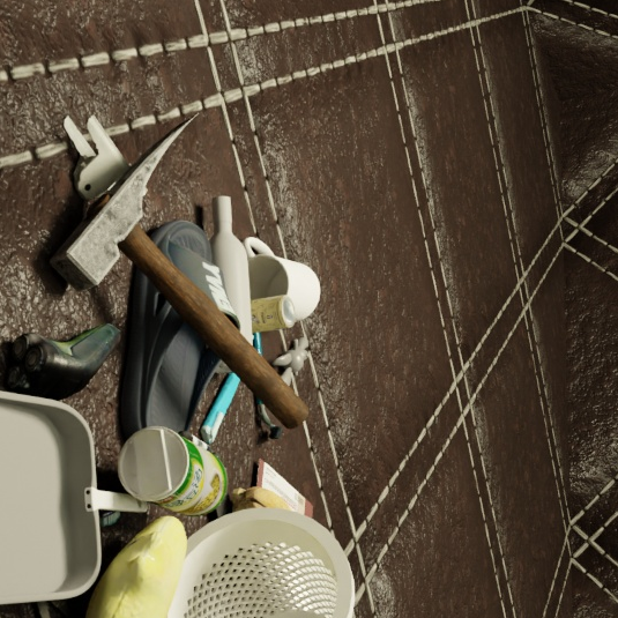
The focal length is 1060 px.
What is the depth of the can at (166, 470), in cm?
98.3
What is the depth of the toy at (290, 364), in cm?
135.1
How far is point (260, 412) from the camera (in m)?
1.269
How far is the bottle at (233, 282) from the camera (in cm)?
118.6
